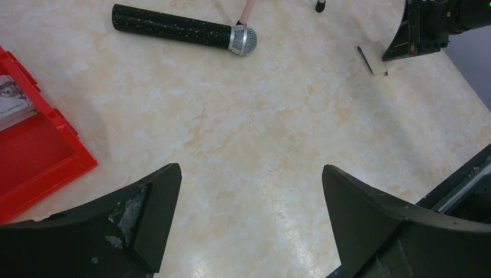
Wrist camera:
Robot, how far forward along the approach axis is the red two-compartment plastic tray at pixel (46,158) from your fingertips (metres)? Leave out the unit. 0.105
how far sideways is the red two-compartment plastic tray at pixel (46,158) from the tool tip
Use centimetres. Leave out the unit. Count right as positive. -26.4
